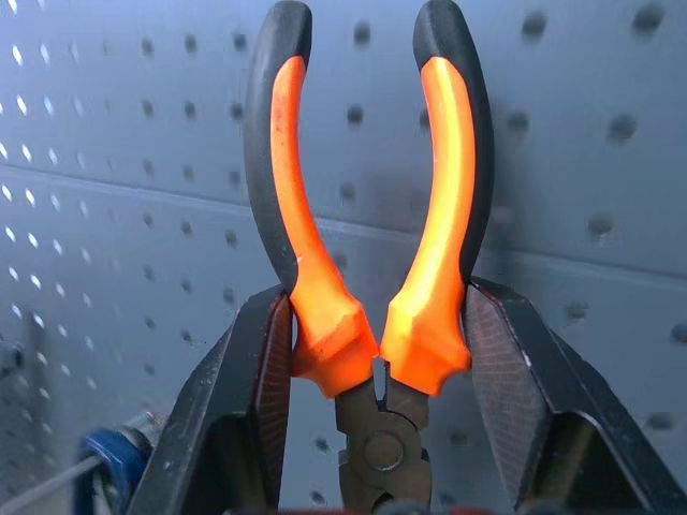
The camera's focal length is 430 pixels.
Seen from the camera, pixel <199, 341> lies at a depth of 17.9 centimeters.
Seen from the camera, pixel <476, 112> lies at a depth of 8.7 centimeters.
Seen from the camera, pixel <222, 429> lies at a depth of 6.2 centimeters.
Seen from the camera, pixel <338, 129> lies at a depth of 13.8 centimeters.
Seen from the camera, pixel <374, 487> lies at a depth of 8.7 centimeters.
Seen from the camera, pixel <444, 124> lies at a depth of 8.7 centimeters.
